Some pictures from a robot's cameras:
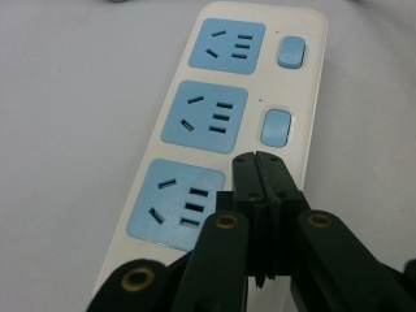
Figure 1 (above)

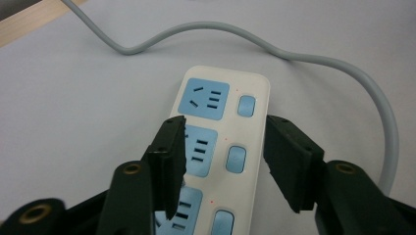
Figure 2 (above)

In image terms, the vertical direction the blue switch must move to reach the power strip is up.
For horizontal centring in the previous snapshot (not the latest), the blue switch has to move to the left.
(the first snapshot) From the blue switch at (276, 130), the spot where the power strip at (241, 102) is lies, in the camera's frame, 0.015 m left, 0.014 m up and 0.006 m forward.
